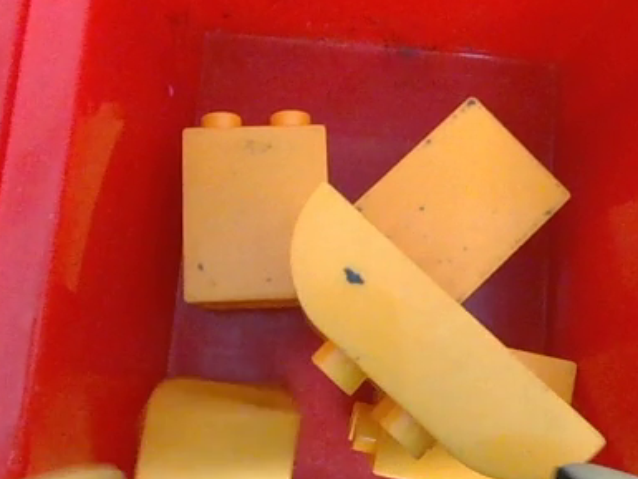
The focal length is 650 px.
<question>is point (304, 133) further away than 30 cm from cam
True or false?</question>
<answer>False.</answer>
<question>is point (516, 161) further away than 33 cm from cam
True or false?</question>
<answer>False.</answer>
<question>is point (259, 383) further away than 8 cm from cam
True or false?</question>
<answer>True.</answer>
<question>is point (100, 400) further away than 20 cm from cam
True or false?</question>
<answer>False.</answer>
<question>is point (154, 327) further away than 30 cm from cam
True or false?</question>
<answer>False.</answer>
<question>is point (72, 88) further away than 5.1 cm from cam
True or false?</question>
<answer>True.</answer>
<question>30 cm: is point (574, 80) farther than that from the camera? True or false?</question>
<answer>False.</answer>
<question>What is the direct line distance between point (259, 383) and point (154, 327), in cm? Tell me briefly.</question>
<answer>Just about 3.2 cm.</answer>
